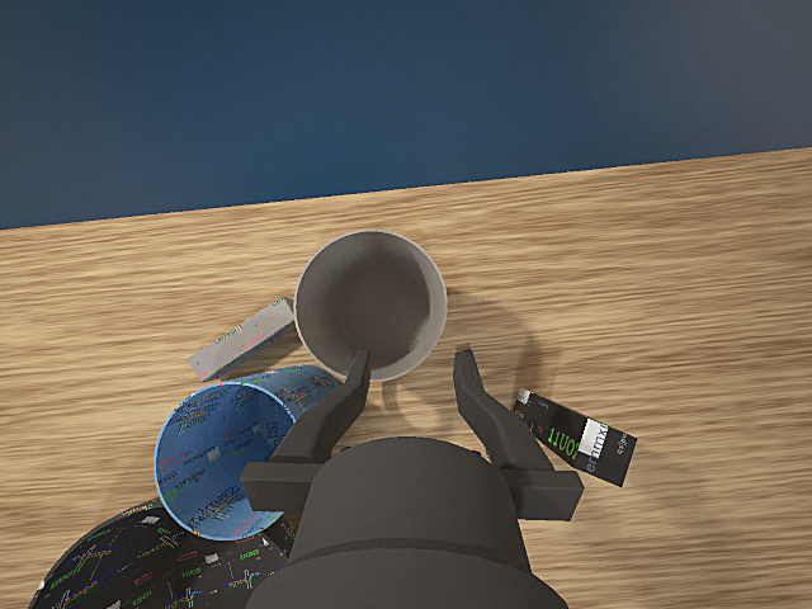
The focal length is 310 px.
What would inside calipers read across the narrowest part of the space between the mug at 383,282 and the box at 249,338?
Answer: about 3 centimeters
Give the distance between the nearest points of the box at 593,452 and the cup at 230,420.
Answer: about 15 centimeters
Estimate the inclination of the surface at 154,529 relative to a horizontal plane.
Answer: about 54°
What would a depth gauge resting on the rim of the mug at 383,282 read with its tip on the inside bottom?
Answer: about 9 centimeters
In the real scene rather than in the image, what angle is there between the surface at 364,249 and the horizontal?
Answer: about 87°
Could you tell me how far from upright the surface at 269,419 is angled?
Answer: about 90°
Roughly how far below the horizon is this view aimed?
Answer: about 84°
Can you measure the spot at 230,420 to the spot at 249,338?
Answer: about 7 centimeters
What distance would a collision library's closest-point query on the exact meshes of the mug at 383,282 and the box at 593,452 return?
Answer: about 9 centimeters
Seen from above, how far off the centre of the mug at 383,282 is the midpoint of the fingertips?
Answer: about 4 centimeters
